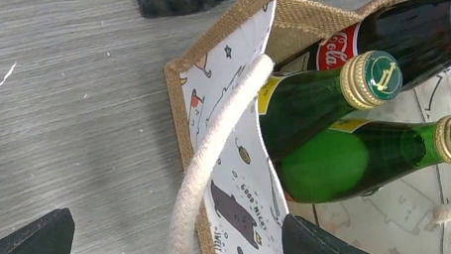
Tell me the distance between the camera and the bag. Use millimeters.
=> 279 mm
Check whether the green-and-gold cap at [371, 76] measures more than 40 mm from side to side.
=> nope
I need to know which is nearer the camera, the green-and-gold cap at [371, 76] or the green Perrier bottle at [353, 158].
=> the green-and-gold cap
